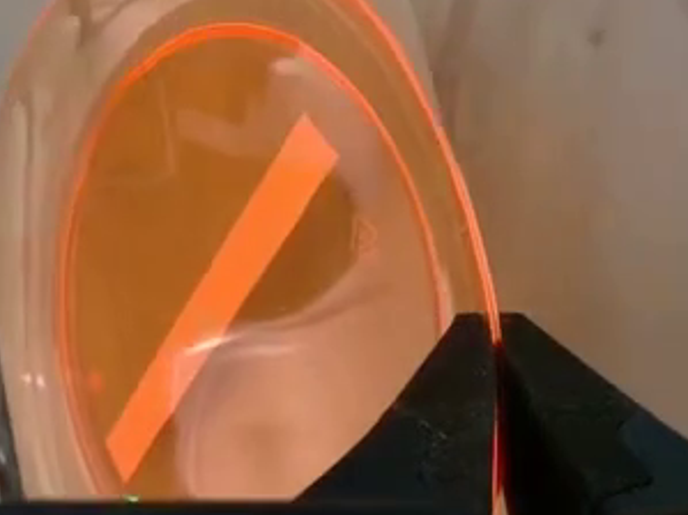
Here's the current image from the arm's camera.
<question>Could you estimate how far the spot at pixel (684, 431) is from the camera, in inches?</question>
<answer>4.2</answer>
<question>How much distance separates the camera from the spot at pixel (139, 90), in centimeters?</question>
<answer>16.2</answer>
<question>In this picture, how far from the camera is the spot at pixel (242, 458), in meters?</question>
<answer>0.154</answer>
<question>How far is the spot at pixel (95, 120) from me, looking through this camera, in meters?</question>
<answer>0.170</answer>
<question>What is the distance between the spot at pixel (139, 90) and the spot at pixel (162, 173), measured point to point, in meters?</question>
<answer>0.019</answer>
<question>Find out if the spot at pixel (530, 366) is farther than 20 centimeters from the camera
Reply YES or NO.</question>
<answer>NO</answer>
